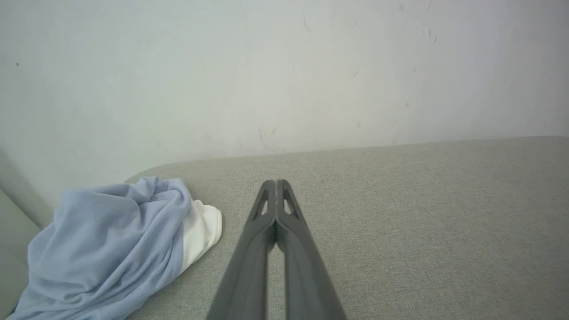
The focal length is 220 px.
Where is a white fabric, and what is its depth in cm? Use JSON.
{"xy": [202, 221], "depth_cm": 28.2}
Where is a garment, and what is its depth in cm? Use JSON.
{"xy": [107, 256], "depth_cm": 19.5}
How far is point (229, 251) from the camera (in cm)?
26.0
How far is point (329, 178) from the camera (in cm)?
36.9
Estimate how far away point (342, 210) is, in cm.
29.9
